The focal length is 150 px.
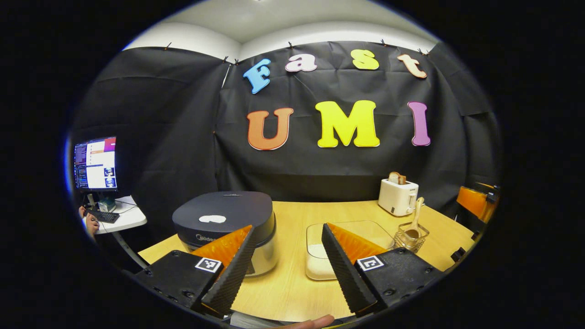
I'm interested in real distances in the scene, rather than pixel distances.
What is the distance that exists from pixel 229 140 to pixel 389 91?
1.041 metres

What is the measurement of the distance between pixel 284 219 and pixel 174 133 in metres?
0.879

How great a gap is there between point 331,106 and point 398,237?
0.737 m

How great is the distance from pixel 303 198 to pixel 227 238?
73.7cm

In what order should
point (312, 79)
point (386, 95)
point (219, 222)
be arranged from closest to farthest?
point (219, 222)
point (386, 95)
point (312, 79)

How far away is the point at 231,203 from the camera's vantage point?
0.961 feet

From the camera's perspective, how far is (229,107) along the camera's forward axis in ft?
2.924

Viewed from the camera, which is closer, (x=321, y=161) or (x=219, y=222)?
(x=219, y=222)

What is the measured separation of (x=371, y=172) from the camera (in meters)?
0.677

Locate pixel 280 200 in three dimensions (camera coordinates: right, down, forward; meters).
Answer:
(-0.068, 0.245, 0.859)

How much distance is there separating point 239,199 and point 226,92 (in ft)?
3.298

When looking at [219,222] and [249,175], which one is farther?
[249,175]

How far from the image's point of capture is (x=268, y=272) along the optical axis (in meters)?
0.251

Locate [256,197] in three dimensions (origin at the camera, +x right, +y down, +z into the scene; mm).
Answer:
(-89, 92, 353)

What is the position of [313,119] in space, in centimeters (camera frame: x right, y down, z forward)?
(12.0, -28.4, 75.5)

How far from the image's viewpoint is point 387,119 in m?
0.601

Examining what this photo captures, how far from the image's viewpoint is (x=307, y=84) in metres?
0.741

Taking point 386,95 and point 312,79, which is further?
point 312,79

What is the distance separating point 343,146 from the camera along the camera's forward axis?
0.716 m

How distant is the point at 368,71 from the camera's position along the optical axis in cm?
59.8

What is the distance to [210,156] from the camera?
906 millimetres

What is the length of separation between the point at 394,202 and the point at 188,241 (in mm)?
696

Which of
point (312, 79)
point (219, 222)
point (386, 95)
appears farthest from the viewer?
point (312, 79)
